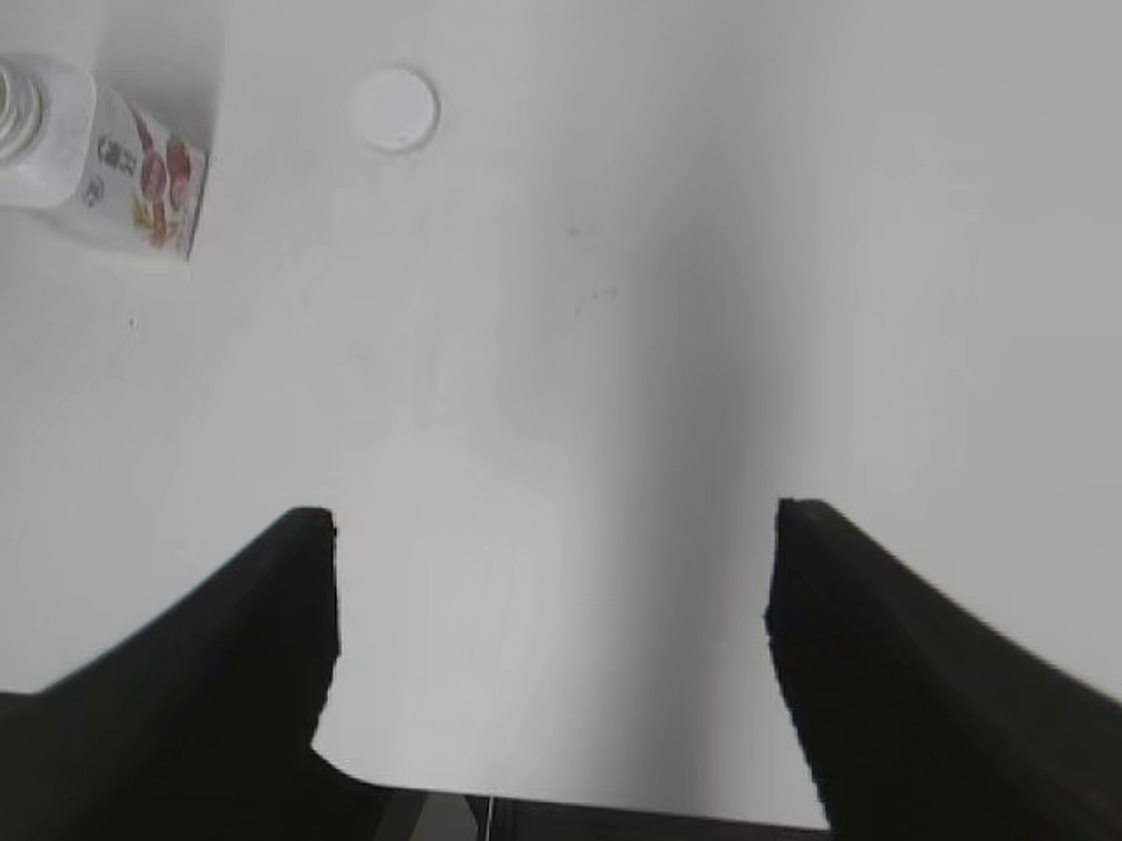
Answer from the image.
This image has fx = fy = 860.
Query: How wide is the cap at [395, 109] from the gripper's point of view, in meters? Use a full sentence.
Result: Side to side, the width of the cap at [395, 109] is about 0.042 meters.
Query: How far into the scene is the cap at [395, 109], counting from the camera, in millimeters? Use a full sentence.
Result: From the lens, the cap at [395, 109] is about 400 millimeters away.
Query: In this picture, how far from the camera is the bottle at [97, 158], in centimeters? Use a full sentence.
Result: The estimated depth of the bottle at [97, 158] from the camera is 31.5 centimeters.
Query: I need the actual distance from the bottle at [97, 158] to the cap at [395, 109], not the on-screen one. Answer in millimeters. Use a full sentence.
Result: Going straight from the bottle at [97, 158] to the cap at [395, 109] covers 133 millimeters.
